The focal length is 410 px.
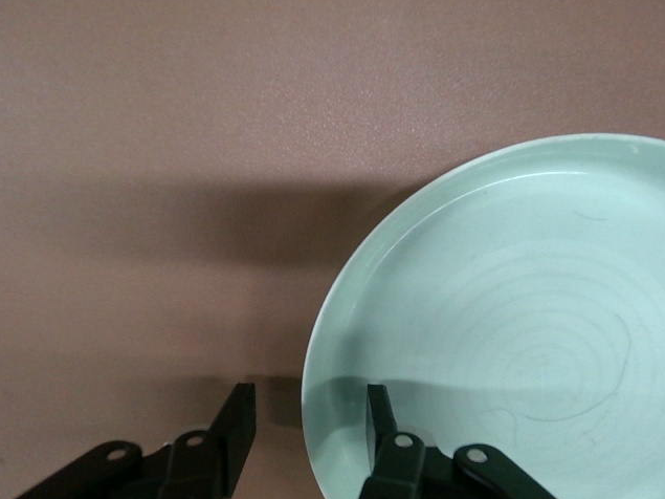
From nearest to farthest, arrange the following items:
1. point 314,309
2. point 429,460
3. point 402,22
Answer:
point 429,460 → point 402,22 → point 314,309

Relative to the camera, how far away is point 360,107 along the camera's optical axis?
14.1cm

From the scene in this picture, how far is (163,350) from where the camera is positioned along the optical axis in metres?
0.16

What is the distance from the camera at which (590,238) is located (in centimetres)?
14.5

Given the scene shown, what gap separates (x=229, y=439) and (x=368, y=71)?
12.9 cm

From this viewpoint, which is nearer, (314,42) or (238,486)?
(314,42)

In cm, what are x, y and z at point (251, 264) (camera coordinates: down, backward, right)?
(0.6, -15.3, -3.0)

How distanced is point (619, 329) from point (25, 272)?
0.745 ft

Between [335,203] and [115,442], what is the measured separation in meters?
0.10

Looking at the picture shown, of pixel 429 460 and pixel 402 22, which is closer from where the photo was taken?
pixel 429 460

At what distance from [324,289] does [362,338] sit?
0.02 metres

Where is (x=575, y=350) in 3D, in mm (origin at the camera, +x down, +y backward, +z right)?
(39, -153, 93)

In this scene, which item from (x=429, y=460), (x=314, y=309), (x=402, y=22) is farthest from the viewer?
(x=314, y=309)

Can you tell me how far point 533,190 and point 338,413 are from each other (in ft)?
0.36

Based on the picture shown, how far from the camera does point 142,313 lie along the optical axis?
0.16 meters

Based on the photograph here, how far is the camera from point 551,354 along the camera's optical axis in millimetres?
153

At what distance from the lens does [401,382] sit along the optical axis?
15.7 centimetres

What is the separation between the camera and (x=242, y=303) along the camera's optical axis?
156 millimetres

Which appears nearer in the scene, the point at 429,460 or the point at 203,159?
the point at 429,460

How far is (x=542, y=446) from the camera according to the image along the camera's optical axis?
16.0 cm

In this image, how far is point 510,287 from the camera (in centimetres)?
14.9

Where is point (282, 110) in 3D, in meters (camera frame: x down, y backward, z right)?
(-0.048, -0.142, -0.018)

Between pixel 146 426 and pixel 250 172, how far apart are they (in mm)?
113
